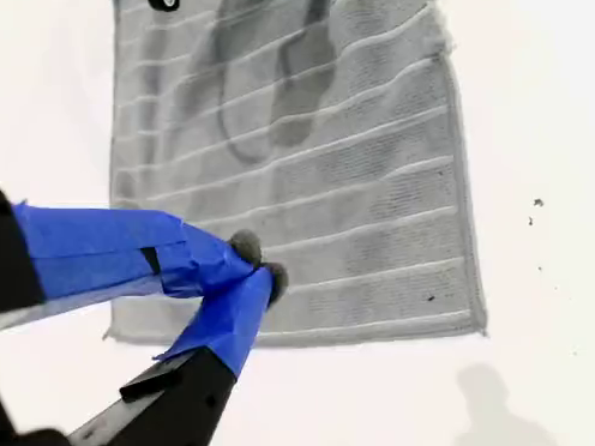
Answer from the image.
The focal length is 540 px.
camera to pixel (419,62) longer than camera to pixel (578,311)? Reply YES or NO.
YES
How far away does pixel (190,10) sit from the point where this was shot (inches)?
15.8
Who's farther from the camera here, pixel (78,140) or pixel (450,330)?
pixel (78,140)
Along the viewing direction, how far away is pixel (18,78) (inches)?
22.8
